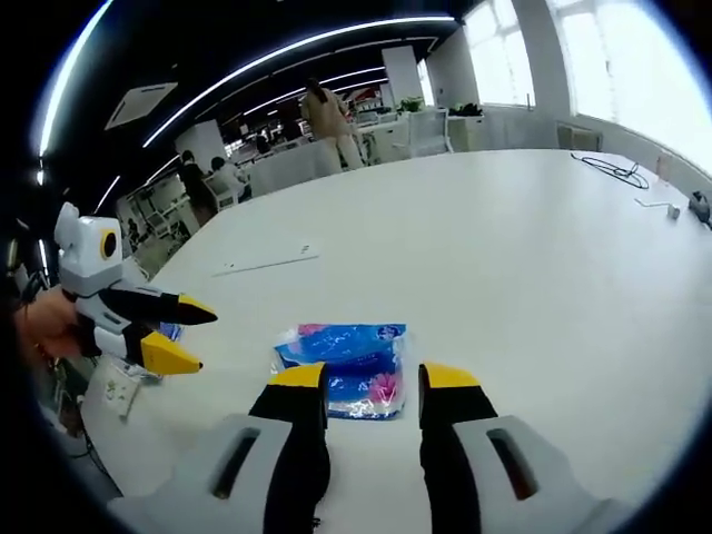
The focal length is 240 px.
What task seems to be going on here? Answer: Picking up a packet from a table
From the camera, how far is the pack near column 345, row 354? Round it. Answer: roughly 0.22 metres
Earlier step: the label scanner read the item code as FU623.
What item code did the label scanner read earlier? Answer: The label scanner read the item code FU623.
Check whether the strip near column 273, row 264 lies at a greater depth than pixel column 497, row 110. Answer: nope
By how much does the camera's distance to pixel column 426, row 88 exceed its distance to pixel column 322, row 369? Round it. Answer: roughly 4.48 metres
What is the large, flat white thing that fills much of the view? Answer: It is a white tabletop.
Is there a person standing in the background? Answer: Yes, someone is standing in the background.
Give the depth of pixel column 204, row 109 relative to the camera. Round it. Answer: roughly 3.65 metres
